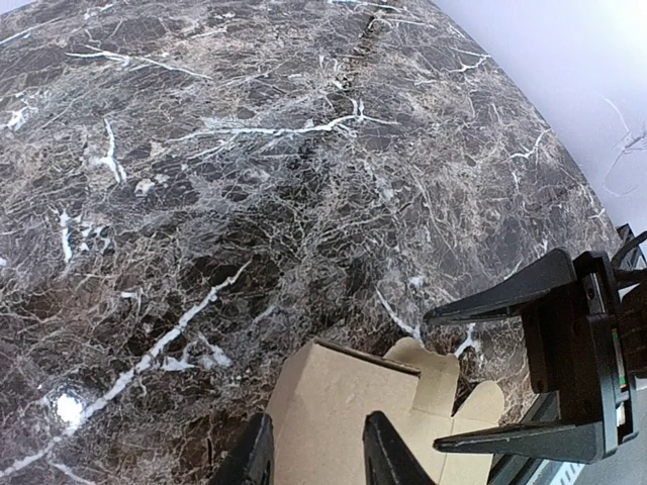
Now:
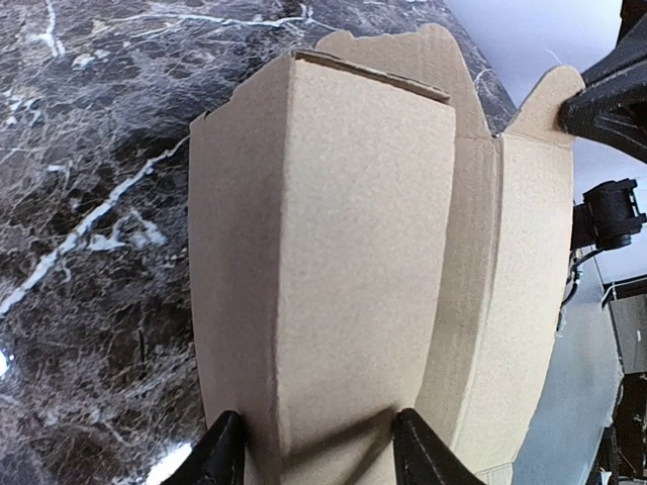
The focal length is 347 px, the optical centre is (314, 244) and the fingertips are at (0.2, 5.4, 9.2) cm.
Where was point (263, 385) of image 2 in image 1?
out of view
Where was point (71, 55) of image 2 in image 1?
[133, 180]
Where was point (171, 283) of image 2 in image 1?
[236, 400]
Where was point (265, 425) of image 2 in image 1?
out of view
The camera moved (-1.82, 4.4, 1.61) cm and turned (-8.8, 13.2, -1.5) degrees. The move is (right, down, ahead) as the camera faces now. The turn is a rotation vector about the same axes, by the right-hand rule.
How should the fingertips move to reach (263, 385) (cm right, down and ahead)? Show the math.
In image 1: out of view, so can't triangulate
Estimated depth: about 7.3 cm
Right of the camera: about -1.2 cm
Down from the camera: about 3.2 cm
Offset = (right, down, depth) - fingertips = (-1.2, 3.2, 7.3) - (0.2, 5.4, 9.2) = (-1.4, -2.2, -1.9) cm
Would closing now pinch that exact spot? no
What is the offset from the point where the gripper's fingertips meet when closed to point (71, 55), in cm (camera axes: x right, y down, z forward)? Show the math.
In image 1: (133, 180)
Lens distortion: too large to triangulate
Estimated depth: about 17.1 cm
Right of the camera: about -16.6 cm
Down from the camera: about -12.9 cm
Offset = (right, down, depth) - fingertips = (-16.6, -12.9, 17.1) - (0.2, 5.4, 9.2) = (-16.8, -18.3, 7.9) cm
Would closing now pinch that exact spot? no
